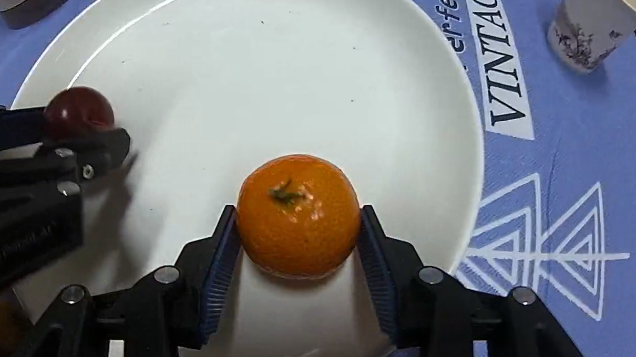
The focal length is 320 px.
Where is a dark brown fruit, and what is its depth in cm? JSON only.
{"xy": [78, 112], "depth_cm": 12.6}
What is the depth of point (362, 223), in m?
0.108
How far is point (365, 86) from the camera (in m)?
0.167
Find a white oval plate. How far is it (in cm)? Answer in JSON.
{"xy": [242, 58], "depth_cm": 18.2}
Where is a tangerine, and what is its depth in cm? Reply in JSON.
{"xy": [297, 205], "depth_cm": 9.7}
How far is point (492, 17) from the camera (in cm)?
20.4
